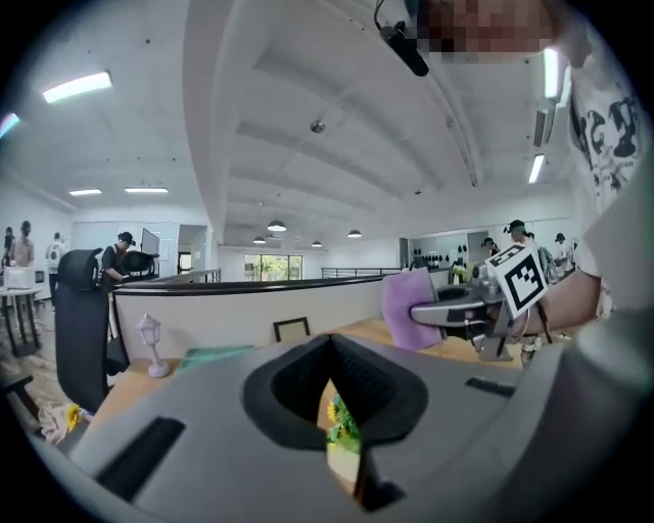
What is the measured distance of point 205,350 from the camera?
415mm

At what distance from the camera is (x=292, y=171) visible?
3.62 meters

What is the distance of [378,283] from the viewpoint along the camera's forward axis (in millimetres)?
1015

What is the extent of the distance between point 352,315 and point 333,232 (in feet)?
19.82

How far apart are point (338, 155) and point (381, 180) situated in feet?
5.26

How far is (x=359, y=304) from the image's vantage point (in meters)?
0.89

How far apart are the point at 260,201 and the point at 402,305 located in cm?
549.5

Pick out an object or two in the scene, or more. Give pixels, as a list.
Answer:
- potted plant [341,424]

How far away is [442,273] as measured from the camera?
205.5 cm

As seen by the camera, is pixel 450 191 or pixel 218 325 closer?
pixel 218 325

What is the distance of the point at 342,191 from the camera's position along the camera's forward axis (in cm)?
474.7

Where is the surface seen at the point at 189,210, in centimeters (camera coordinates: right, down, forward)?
(-391.6, -137.1, 340.0)

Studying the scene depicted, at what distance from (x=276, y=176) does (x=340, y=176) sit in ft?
5.76

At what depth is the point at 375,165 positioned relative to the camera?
3.51 m

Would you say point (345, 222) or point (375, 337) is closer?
point (375, 337)

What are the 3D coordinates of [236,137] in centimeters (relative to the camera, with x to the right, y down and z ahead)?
(-178.9, -240.4, 229.5)

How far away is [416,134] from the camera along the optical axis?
7.548 feet

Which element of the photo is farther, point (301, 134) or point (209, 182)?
point (301, 134)
